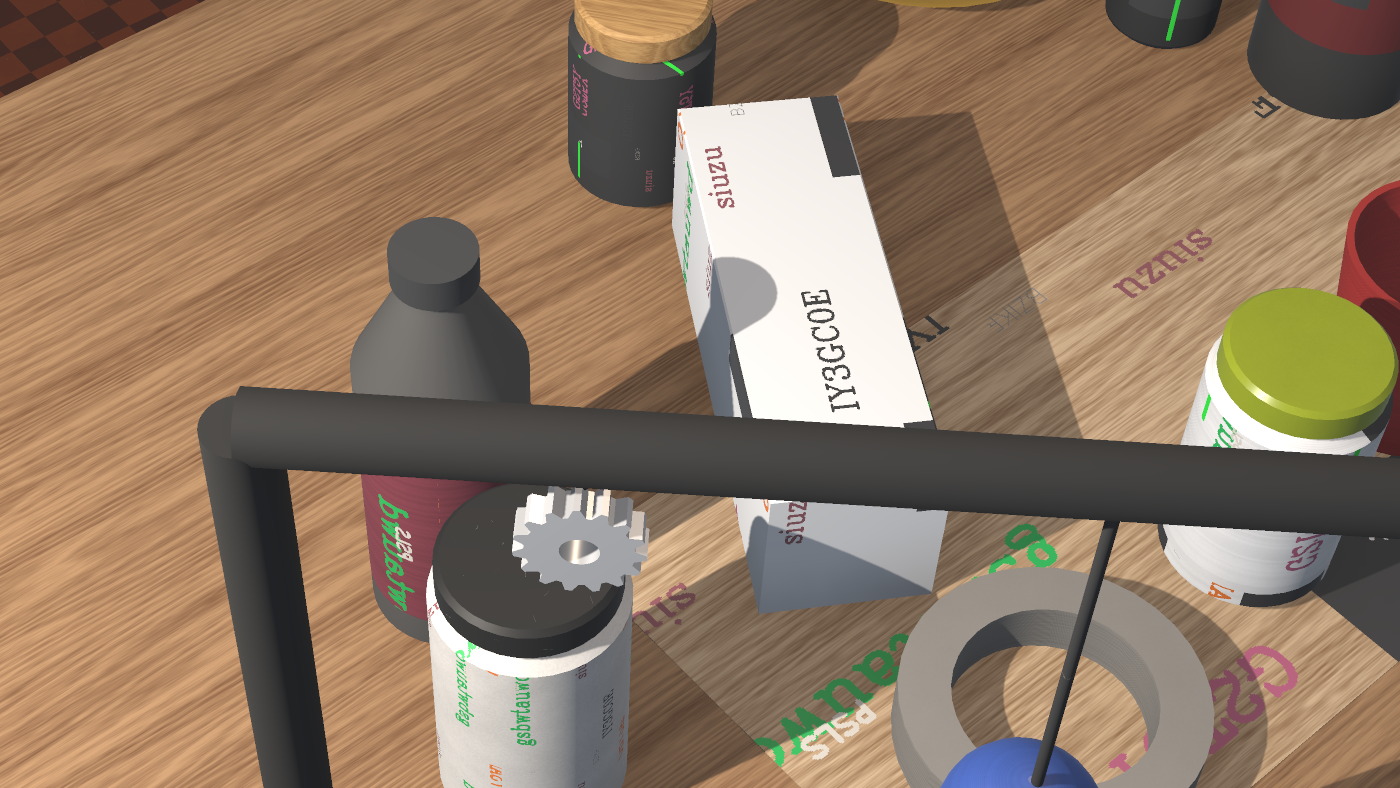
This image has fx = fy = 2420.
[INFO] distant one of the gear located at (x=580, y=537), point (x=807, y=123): Point (x=807, y=123).
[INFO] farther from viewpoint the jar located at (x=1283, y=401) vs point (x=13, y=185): Point (x=13, y=185).
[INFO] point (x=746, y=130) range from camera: 39.0 inches.
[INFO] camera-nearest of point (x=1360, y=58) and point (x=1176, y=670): Point (x=1176, y=670).
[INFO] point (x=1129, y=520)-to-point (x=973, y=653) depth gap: 16.4 inches.
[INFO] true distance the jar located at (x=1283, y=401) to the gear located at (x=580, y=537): 16.3 inches.
